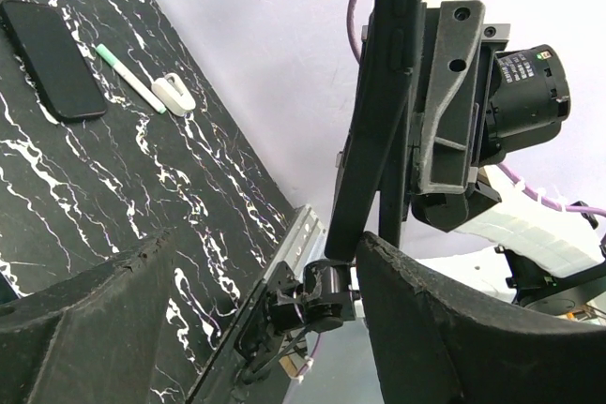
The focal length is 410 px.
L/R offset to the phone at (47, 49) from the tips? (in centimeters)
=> left by 25.8
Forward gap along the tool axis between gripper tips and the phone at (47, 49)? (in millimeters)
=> 344
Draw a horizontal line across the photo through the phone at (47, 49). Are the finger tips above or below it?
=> below
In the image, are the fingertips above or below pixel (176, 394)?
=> above
